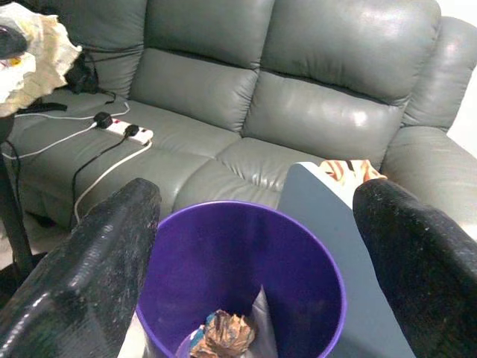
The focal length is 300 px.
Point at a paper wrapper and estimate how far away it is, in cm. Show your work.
Location: (226, 337)
Edge pixels: (196, 334), (255, 334)
Apparent span = 255 - 196 = 59 px
Actual span: about 12.1 cm
Depth = focal length * actual span / apparent span = 300 * 12.1 / 59 = 61.5 cm
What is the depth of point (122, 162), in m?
0.843
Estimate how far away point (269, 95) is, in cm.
110.7
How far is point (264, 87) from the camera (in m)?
1.124
